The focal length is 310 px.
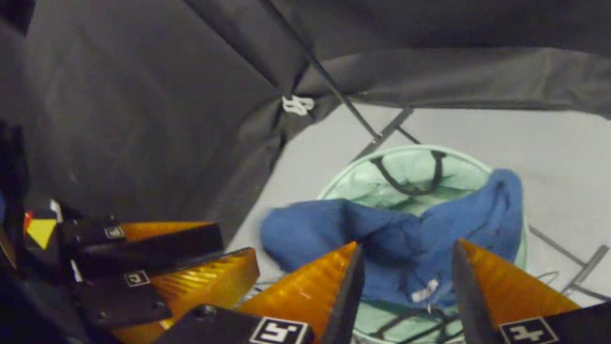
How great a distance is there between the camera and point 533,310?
0.232ft

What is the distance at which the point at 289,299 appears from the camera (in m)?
0.109

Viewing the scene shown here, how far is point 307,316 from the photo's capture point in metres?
0.098

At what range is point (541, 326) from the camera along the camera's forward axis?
56 mm

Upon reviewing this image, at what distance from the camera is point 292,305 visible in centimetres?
10.5

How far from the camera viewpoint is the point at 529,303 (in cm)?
7.5

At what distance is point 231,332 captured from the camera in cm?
7.9
